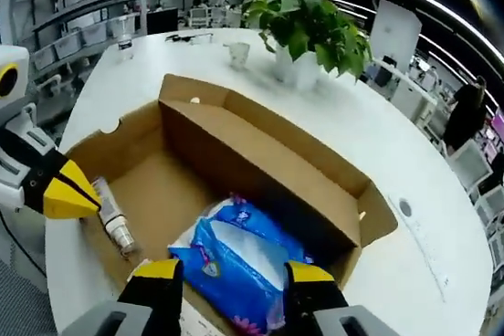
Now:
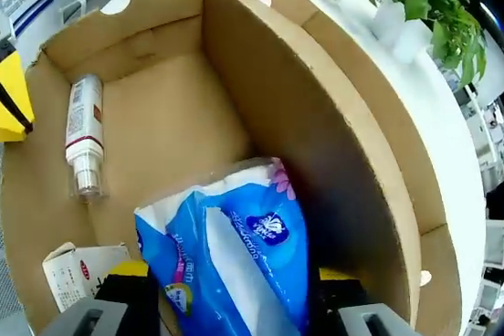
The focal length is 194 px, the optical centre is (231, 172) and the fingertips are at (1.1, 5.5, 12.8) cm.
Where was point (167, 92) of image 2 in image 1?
[154, 177]
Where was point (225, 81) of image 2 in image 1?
[187, 159]
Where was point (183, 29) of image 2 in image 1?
[152, 135]
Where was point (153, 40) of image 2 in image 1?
[136, 146]
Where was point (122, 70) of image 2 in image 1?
[119, 171]
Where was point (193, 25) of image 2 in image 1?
[158, 131]
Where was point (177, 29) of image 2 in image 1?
[149, 135]
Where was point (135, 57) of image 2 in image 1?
[125, 160]
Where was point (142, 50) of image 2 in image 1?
[130, 154]
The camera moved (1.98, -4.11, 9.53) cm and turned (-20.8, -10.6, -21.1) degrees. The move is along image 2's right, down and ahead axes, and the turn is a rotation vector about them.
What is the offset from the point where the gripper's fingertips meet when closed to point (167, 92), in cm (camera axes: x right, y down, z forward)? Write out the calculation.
In image 1: (154, 177)
Lens distortion: significant, but it mostly cancels in the depth
Corrected for the turn = (154, 177) rotated by (20.8, 10.6, 21.1) degrees = (205, 84)
Shift in x = 205 - 167 = 38 px
Pixels from centre = 205 - 231 = -26 px
Depth = (focal length · move right - pixels from centre · move ahead) / shift = (194 · 1.98 - (-26) · 9.53) / 38 = (384.12 - (-247.78)) / 38 = 631.9 / 38 = 16.6 cm
Right of the camera ≈ -6.1 cm
Down from the camera ≈ -7.7 cm
Offset = (right, down, depth) - fingertips = (-6.1, -7.7, 16.6) - (1.1, 5.5, 12.8) = (-7.2, -13.2, 3.8) cm
Is that point where the fingertips would close? no
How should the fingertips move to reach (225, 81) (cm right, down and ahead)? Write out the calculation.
In image 1: (187, 159)
Lens distortion: small
Corrected for the turn = (187, 159) rotated by (20.8, 10.6, 21.1) degrees = (242, 76)
Shift in x = 242 - 225 = 17 px
Pixels from centre = 242 - 231 = 11 px
Depth = (focal length · move right - pixels from centre · move ahead) / shift = (194 · 1.98 - 11 · 9.53) / 17 = (384.12 - 104.83) / 17 = 279.29 / 17 = 16.4 cm
Right of the camera ≈ -0.6 cm
Down from the camera ≈ -8.4 cm
Offset = (right, down, depth) - fingertips = (-0.6, -8.4, 16.4) - (1.1, 5.5, 12.8) = (-1.7, -13.9, 3.6) cm
Is that point where the fingertips would close? no
